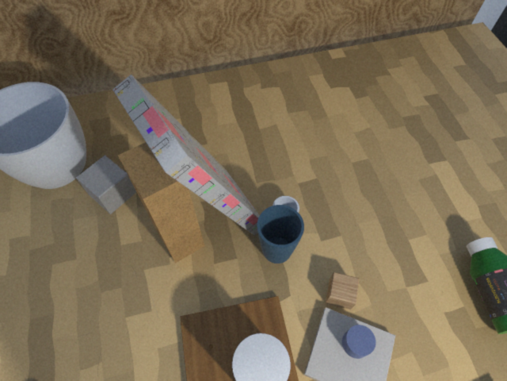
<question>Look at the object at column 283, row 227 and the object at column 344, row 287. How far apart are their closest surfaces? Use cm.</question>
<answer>5.1</answer>
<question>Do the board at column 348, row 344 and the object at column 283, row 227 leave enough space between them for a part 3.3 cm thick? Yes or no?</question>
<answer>yes</answer>
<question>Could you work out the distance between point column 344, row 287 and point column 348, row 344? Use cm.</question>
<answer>6.1</answer>
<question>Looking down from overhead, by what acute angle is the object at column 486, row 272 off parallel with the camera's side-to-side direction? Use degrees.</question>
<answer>81</answer>
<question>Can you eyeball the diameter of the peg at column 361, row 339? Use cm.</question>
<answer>3.0</answer>
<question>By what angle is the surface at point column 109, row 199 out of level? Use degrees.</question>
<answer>90</answer>
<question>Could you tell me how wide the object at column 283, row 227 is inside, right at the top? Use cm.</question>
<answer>4.6</answer>
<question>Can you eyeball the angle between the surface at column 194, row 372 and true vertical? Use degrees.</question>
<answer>90</answer>
